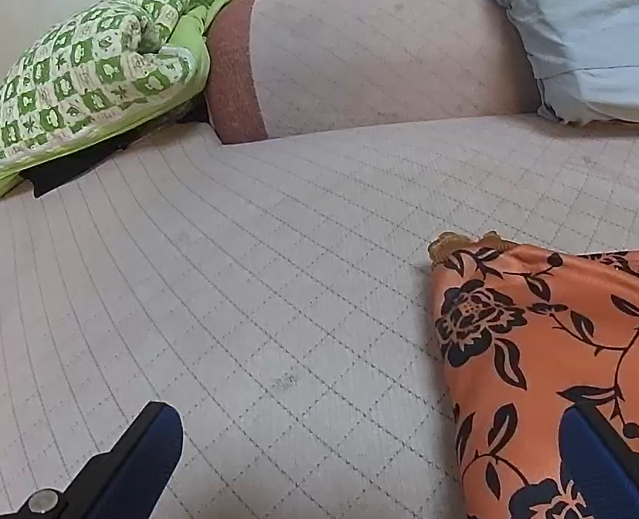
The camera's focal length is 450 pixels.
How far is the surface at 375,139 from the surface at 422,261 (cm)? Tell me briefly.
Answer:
Estimated: 26.9 centimetres.
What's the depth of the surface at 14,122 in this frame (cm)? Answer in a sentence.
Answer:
It's roughly 58.6 centimetres from the lens.
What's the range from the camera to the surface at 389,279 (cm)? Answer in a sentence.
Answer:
It's roughly 39.2 centimetres from the lens.
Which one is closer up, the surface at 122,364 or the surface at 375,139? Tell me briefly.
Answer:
Looks like the surface at 122,364.
